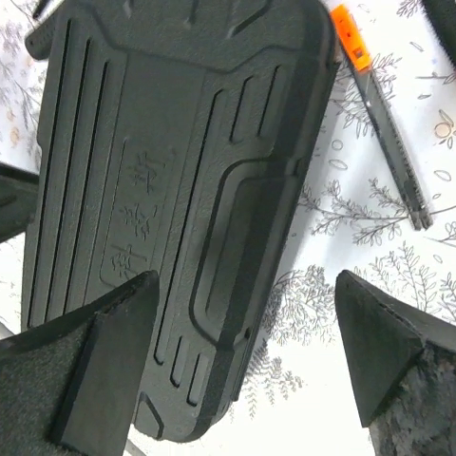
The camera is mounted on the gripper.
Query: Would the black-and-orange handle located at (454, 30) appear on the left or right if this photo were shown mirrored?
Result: Left
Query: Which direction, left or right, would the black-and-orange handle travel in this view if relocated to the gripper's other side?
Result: Left
